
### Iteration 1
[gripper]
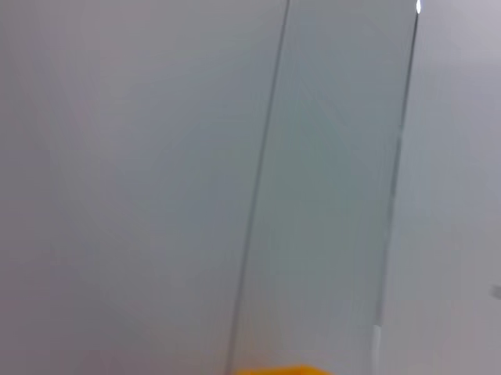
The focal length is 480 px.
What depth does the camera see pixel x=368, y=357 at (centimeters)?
Roughly 88.2 centimeters.

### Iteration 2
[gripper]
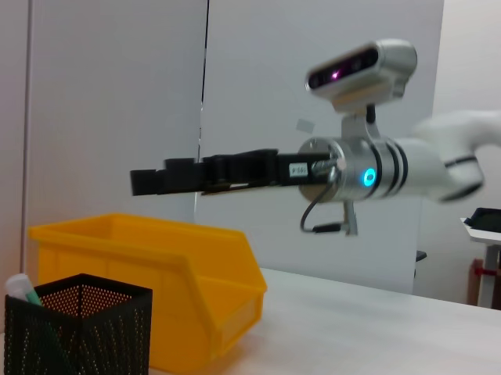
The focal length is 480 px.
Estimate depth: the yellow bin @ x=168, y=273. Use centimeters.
Roughly 43.6 centimeters.
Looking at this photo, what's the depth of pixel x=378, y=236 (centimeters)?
Roughly 81.5 centimeters.
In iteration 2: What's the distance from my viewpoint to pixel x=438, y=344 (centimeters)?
Roughly 58.3 centimeters.

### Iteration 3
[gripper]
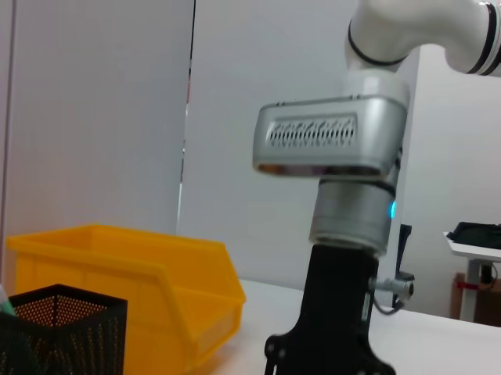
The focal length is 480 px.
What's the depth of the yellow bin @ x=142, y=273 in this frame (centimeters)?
Roughly 43.9 centimeters.
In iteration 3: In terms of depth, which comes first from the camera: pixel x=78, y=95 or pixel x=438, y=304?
Pixel x=78, y=95.
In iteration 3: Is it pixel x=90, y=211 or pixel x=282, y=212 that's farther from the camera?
Pixel x=282, y=212.

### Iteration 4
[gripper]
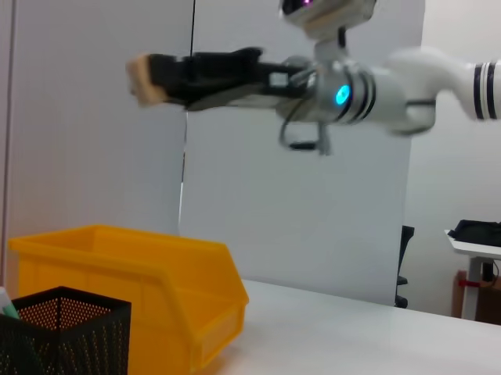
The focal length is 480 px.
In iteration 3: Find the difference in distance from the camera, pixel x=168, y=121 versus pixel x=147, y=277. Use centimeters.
Roughly 41.4 centimeters.

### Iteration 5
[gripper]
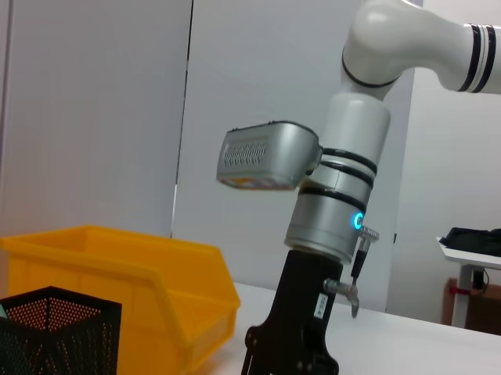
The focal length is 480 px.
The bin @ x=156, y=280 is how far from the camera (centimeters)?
Roughly 42.6 centimeters.
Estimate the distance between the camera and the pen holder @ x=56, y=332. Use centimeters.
Roughly 29.4 centimeters.
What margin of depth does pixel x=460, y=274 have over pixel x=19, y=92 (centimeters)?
Roughly 153.5 centimeters.
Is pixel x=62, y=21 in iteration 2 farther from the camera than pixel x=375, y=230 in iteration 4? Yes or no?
No.

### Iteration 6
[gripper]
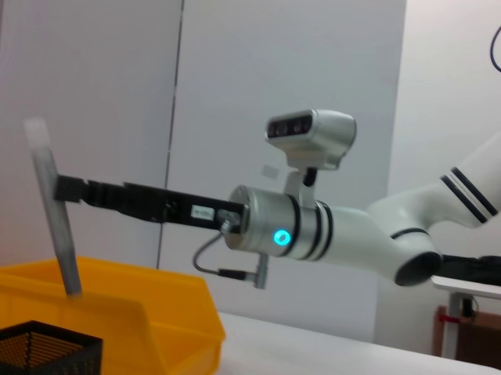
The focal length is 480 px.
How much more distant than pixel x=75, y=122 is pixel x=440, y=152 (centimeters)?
Roughly 190.4 centimeters.
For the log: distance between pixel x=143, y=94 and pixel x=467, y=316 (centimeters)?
Roughly 186.2 centimeters.
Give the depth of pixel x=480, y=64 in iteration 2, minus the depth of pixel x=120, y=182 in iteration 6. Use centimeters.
167.0 centimeters.
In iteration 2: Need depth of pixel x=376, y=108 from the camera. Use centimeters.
Roughly 79.9 centimeters.
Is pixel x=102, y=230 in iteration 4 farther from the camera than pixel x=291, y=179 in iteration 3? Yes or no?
No.
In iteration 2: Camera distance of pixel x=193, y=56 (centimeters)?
Roughly 86.1 centimeters.
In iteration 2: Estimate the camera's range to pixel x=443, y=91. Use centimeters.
Roughly 250.7 centimeters.
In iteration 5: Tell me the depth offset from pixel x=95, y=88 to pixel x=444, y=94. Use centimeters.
Roughly 186.5 centimeters.
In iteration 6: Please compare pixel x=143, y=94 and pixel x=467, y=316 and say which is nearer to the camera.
Pixel x=143, y=94.
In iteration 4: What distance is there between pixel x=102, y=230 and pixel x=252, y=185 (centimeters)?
Roughly 33.7 centimeters.
